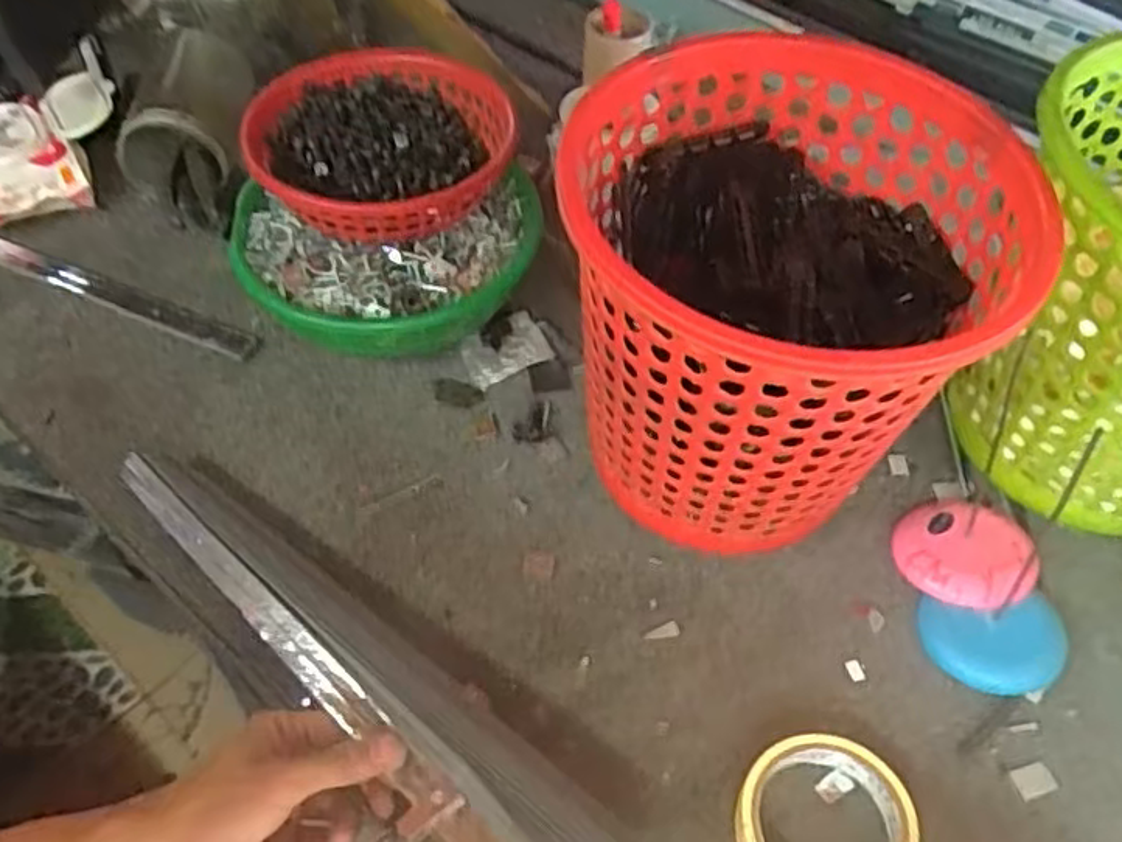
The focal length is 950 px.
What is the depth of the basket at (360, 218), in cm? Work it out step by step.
Endpoints: (239, 144), (517, 144)
True size ≈ 19.6 cm
Size in the image = 517 − 239 = 278 px
Depth = focal length × true size / size in the image = 950 × 19.6 / 278 = 67.0 cm
